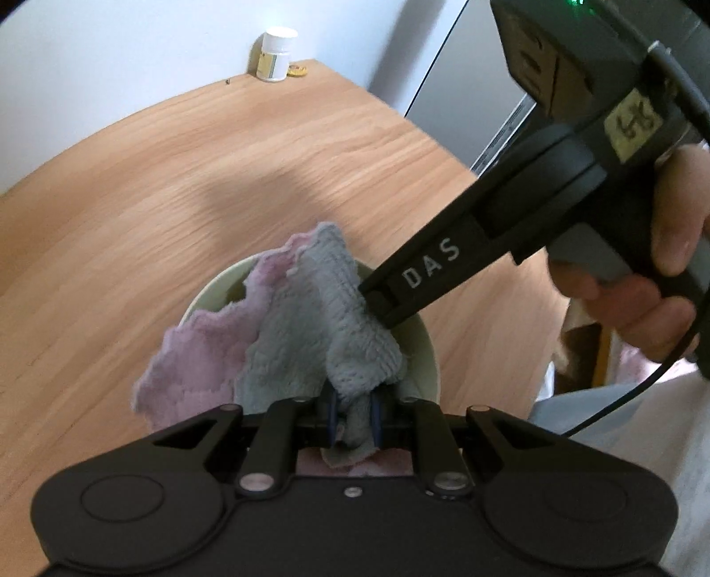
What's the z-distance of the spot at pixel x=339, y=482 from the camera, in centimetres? about 5.9 centimetres
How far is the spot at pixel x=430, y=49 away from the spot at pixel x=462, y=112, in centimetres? about 27.0 centimetres
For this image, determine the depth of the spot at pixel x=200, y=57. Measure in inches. about 10.5 inches
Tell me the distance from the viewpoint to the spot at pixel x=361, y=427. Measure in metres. about 0.114 metres
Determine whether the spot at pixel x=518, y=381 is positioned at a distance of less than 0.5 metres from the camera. yes
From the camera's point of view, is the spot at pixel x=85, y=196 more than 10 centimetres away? yes
